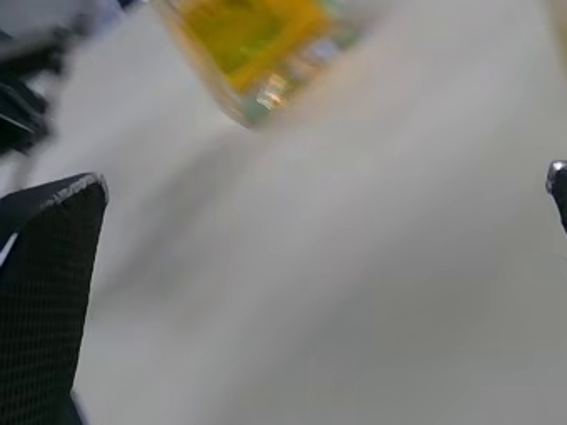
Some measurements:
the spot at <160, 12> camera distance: 36.8 centimetres
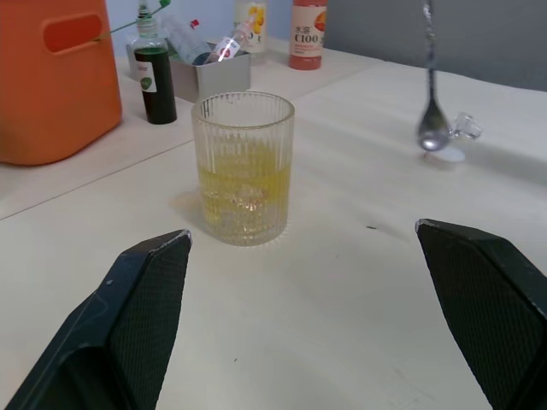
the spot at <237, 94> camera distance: 25.1 centimetres
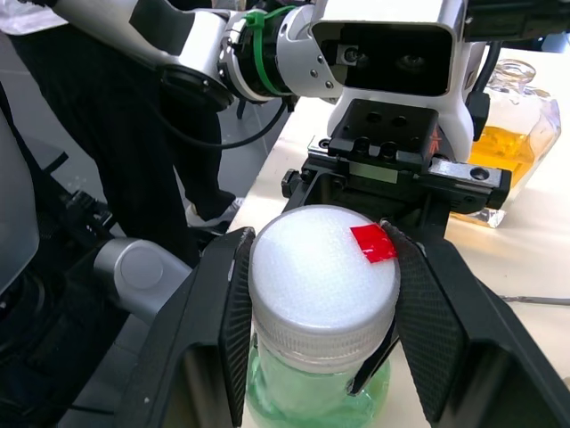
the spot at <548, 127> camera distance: 24.9 centimetres
